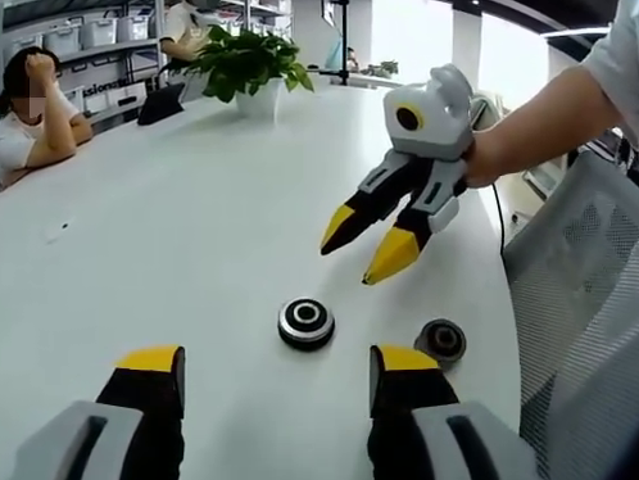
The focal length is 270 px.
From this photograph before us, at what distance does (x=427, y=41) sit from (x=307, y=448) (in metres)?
5.588

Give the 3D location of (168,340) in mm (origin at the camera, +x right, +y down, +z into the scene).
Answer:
(-118, 83, 183)

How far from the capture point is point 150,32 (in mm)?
1493

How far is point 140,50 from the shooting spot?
173.8cm

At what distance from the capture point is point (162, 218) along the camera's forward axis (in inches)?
12.28

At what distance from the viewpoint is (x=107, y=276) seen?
22.2 centimetres

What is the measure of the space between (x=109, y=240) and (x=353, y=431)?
0.334 metres

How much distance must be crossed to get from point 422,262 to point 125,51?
2.921 meters

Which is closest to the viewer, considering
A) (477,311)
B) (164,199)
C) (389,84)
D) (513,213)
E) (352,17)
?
(477,311)

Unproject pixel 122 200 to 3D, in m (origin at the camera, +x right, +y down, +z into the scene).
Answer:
(-0.307, -0.058, 0.342)

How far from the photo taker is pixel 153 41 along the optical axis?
4.764 feet

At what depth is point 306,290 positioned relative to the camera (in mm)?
241

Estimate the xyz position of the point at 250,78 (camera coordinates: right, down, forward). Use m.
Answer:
(-0.180, -0.442, 0.636)

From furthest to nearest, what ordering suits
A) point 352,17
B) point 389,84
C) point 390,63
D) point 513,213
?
point 352,17
point 390,63
point 389,84
point 513,213

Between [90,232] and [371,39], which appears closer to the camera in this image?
[90,232]

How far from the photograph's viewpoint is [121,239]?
272 mm

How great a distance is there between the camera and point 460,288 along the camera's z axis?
0.253m

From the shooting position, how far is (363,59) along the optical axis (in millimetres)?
4303

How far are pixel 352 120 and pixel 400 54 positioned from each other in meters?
4.695

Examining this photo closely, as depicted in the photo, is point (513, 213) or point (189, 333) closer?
point (189, 333)

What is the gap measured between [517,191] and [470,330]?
10.004 feet

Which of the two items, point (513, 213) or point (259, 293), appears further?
point (513, 213)

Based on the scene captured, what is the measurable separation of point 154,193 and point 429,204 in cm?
38.2
